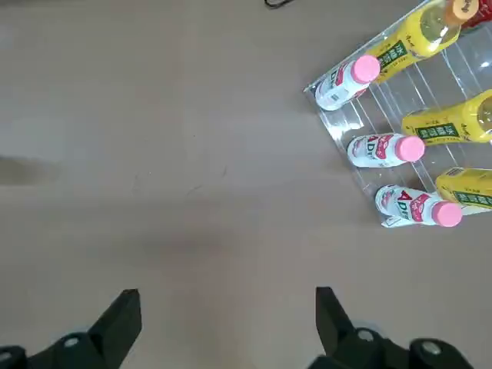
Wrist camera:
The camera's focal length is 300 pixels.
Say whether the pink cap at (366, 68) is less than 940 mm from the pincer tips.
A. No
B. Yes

B

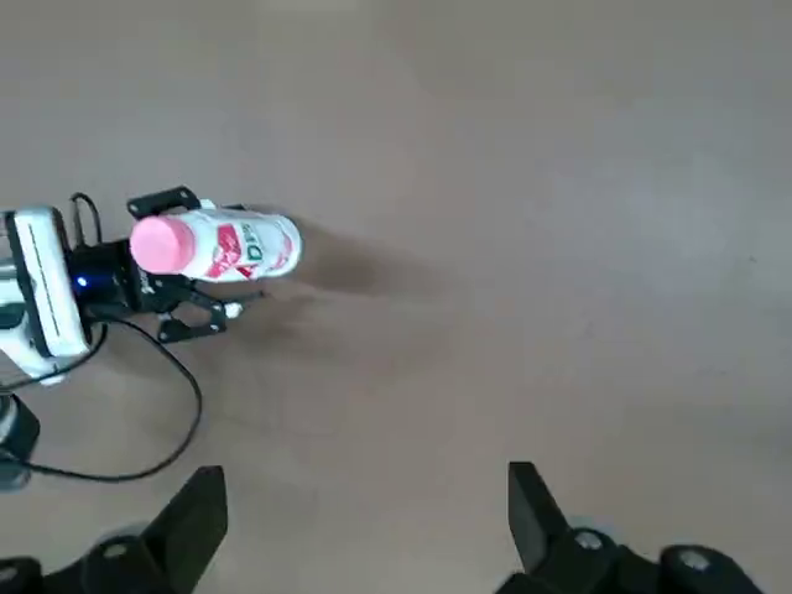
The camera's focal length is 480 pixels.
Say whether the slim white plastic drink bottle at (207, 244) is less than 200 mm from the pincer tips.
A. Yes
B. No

B

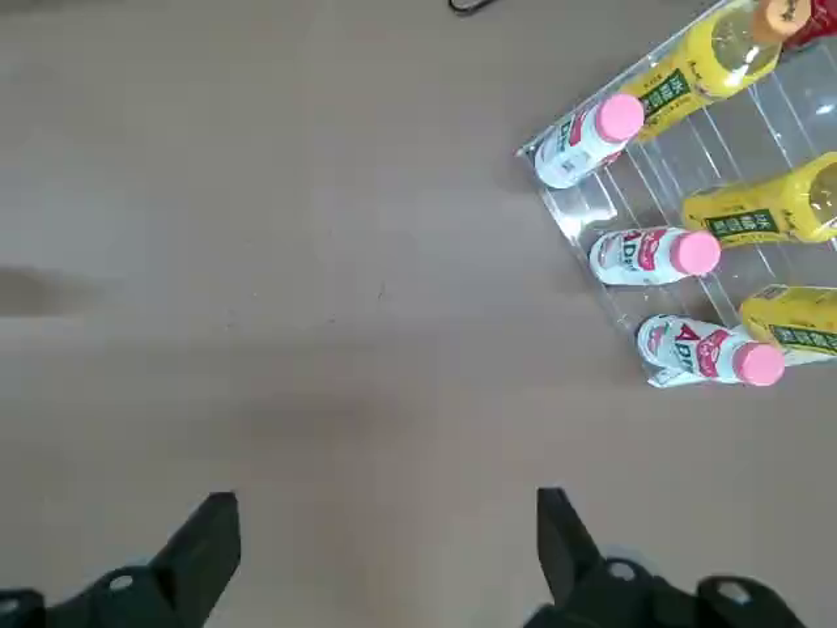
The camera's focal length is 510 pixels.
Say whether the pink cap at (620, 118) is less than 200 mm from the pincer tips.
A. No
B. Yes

A

